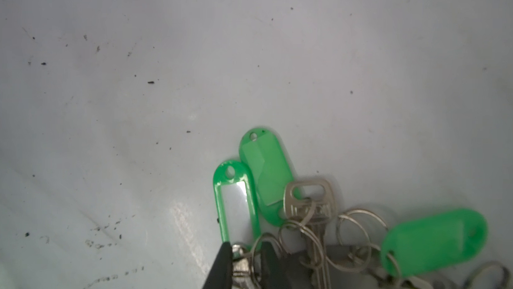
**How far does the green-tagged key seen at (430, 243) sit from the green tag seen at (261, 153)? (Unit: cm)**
Approx. 7.9 cm

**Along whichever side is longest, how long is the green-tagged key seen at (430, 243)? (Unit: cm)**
Approx. 4.4 cm

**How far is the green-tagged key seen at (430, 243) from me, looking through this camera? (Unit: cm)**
Approx. 8.7 cm

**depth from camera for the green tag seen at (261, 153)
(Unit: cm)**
Approx. 11.1 cm

